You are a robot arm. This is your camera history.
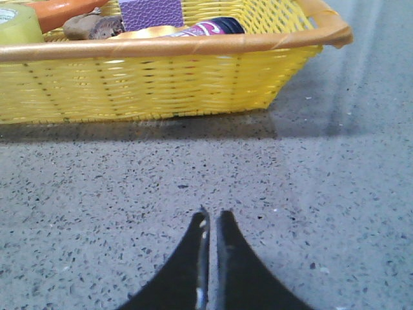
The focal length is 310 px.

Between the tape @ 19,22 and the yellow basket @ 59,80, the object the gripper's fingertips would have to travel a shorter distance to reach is the yellow basket.
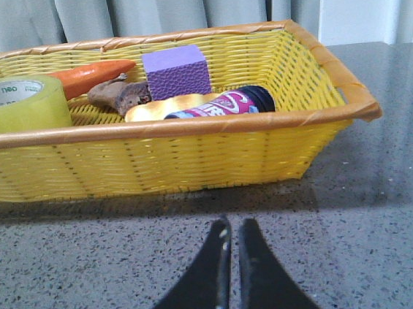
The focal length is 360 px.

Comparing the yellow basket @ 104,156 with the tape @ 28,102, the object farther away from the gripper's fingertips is the tape.
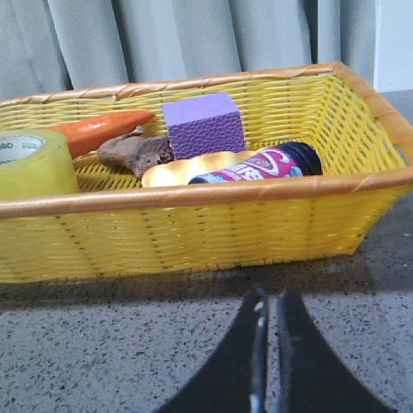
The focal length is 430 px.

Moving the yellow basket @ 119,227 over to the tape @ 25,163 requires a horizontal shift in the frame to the left.
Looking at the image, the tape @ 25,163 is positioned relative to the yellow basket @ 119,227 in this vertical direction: up.
